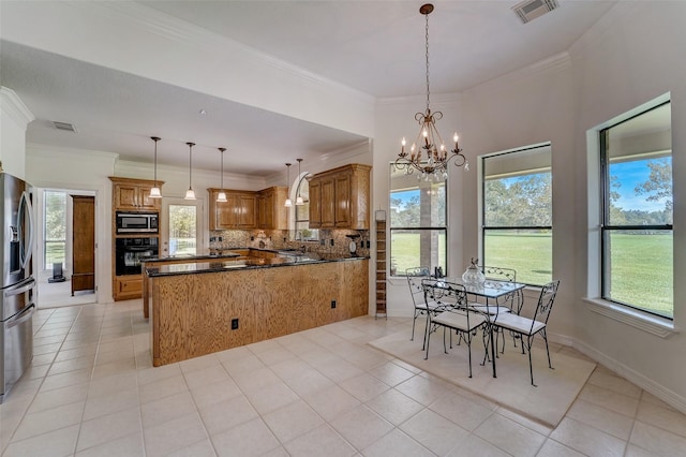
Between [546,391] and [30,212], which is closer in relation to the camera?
[546,391]

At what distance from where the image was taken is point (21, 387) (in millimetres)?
2629

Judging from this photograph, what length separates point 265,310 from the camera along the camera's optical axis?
3.81 metres

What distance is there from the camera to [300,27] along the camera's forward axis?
293cm

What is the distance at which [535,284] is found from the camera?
3830mm

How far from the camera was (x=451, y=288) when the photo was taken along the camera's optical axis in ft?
10.2

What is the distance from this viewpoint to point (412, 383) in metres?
2.70

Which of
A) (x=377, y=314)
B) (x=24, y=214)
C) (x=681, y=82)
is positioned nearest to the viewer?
(x=681, y=82)

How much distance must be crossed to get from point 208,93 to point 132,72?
0.66 m

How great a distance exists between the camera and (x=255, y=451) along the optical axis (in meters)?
1.88

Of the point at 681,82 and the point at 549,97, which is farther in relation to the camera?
the point at 549,97

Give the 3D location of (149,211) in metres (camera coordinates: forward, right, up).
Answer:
(6.22, -4.15, 0.36)

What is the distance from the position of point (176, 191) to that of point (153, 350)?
4.95m

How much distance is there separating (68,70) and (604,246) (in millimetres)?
5675

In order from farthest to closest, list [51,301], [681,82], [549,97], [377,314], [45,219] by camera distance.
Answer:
[45,219], [51,301], [377,314], [549,97], [681,82]

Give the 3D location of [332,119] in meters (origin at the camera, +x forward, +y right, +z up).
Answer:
(4.16, -0.15, 1.56)

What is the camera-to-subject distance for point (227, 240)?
7.79 meters

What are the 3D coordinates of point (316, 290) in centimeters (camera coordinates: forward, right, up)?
(430, -39, -91)

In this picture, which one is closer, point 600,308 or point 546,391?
point 546,391

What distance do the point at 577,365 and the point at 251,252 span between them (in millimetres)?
6559

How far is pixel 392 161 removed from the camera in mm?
4691

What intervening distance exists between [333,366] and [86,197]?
698 centimetres

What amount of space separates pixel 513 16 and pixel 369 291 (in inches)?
155
